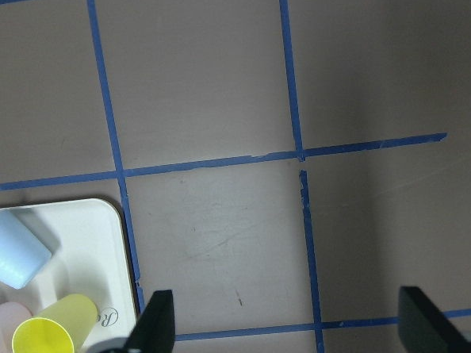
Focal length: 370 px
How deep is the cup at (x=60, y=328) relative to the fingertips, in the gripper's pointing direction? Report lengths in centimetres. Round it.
30 centimetres

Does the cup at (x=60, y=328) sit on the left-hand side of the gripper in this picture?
yes

